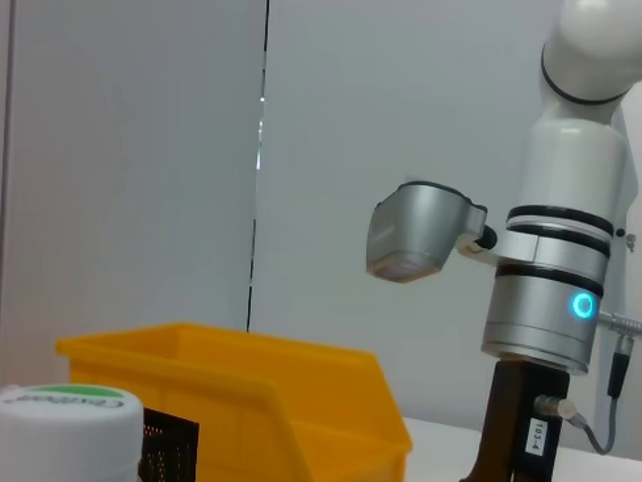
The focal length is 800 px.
What's the camera depth reading for pixel (87, 466)? approx. 0.154 m
please estimate depth for pixel (17, 96) approx. 0.628 m
The trash can located at (264, 423) — depth? approx. 0.474 m
Tell me how far it is between pixel (87, 466) and the trash can located at (264, 423). approx. 0.327 m
Estimate how far from the lens pixel (122, 371) is. approx. 0.530 m
What's the camera depth reading for pixel (13, 409)? approx. 0.157 m
If you measured straight from pixel (622, 481) to pixel (45, 443) with a ruler, what would you get? approx. 0.691 m
